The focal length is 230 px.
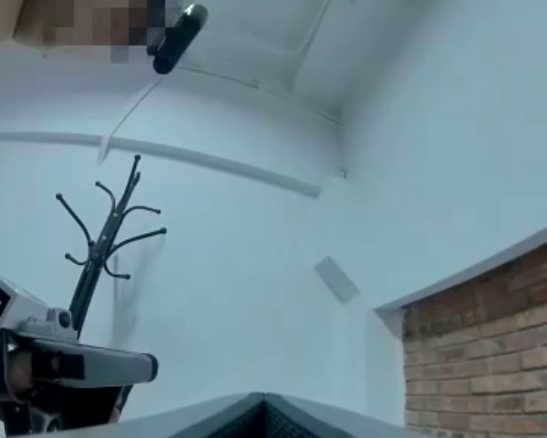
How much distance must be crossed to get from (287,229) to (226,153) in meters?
0.545

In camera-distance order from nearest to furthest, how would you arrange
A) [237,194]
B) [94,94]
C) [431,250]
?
[431,250] → [237,194] → [94,94]

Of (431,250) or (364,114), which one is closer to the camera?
(431,250)

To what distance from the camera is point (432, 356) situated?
64.9cm

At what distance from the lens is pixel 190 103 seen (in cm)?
148.5

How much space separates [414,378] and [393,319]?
26.6cm

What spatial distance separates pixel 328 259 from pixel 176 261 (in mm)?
660

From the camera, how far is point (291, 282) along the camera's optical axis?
39.50 inches

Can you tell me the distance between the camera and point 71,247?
2.569 ft

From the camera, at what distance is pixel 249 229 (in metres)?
1.102

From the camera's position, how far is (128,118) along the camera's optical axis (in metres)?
1.265

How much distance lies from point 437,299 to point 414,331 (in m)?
0.166

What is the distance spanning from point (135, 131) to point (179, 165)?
366 millimetres

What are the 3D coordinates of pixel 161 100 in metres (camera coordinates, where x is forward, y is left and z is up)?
(1.438, 0.729, 0.828)

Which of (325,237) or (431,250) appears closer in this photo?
(431,250)

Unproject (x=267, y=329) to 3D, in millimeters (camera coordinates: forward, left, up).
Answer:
(842, 22, -442)

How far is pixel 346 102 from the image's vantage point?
1.824 metres

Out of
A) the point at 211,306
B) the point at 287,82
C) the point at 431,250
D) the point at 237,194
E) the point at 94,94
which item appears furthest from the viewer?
the point at 287,82

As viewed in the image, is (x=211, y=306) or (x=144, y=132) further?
(x=144, y=132)

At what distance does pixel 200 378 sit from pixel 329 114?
2022mm

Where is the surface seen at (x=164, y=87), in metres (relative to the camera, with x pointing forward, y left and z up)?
(1.543, 0.763, 0.996)

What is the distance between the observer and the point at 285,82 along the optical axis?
76.09 inches

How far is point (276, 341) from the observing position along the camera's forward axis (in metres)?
0.822
